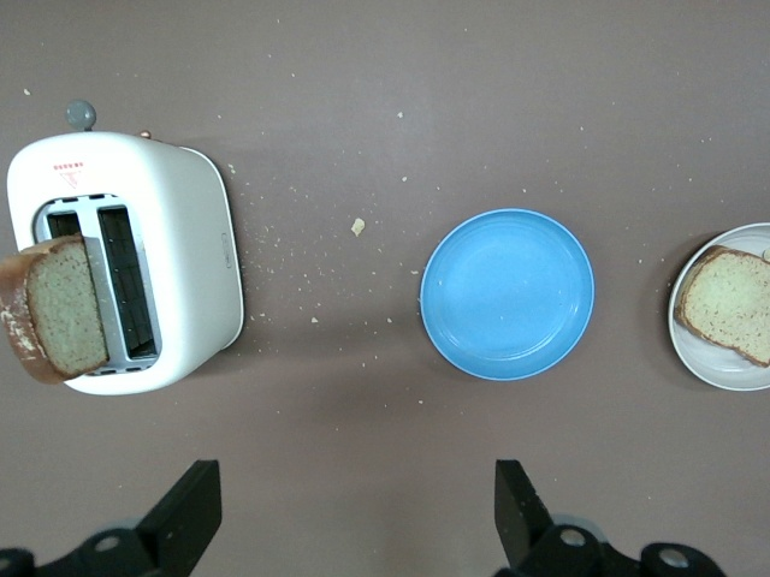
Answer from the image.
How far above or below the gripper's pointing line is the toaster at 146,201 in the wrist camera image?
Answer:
11.8cm up
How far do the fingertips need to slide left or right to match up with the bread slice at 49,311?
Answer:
23.6cm to the left
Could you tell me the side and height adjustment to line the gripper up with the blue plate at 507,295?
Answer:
14.9cm to the right, 2.7cm up
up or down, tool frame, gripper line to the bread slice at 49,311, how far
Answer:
3.4cm up
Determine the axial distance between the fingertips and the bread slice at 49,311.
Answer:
17.5cm
